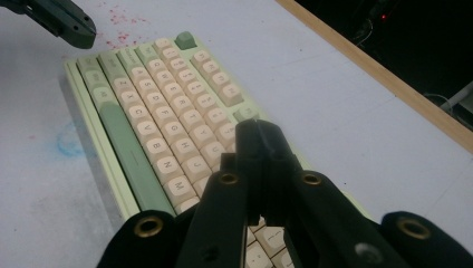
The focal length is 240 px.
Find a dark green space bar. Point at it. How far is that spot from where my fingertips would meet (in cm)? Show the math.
Where the fingertips would meet: at (255, 152), depth ≈ 11.2 cm
Dark green space bar: at (150, 195), depth ≈ 16.1 cm
Ahead = object depth − fingertip depth = 16.1 − 11.2 = 4.9 cm
Right of the fingertips ≈ -6.6 cm
Down from the fingertips ≈ 3.3 cm
Straight-line distance = √(ahead² + right² + down²) = √(4.9² + (-6.6)² + 3.3²) = 8.9 cm
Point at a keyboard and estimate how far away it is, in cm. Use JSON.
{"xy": [163, 102], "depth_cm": 21.3}
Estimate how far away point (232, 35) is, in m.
0.368
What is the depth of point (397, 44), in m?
1.565
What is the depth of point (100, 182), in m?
0.187
